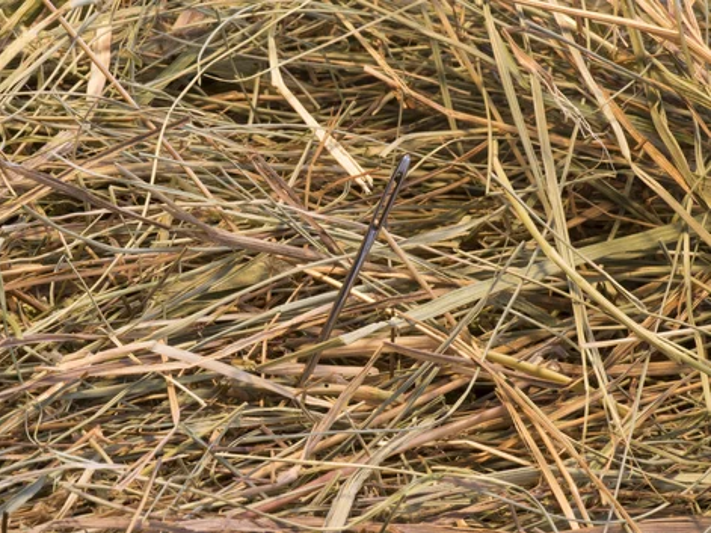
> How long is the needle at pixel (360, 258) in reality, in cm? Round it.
The maximum extent of the needle at pixel (360, 258) is roughly 6 centimeters.
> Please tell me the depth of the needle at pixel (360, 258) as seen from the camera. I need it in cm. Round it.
In camera coordinates, the needle at pixel (360, 258) has a depth of 40 centimeters.
